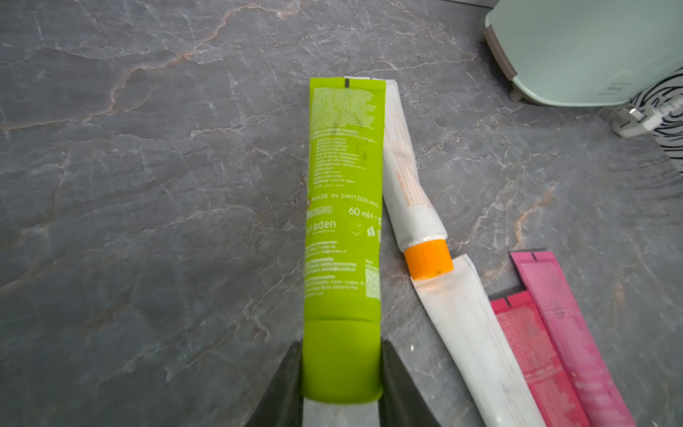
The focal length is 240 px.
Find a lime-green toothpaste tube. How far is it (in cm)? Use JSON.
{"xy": [342, 313], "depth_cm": 7.7}
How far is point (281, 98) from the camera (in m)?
0.194
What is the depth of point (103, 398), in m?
0.110
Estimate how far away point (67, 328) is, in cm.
11.5
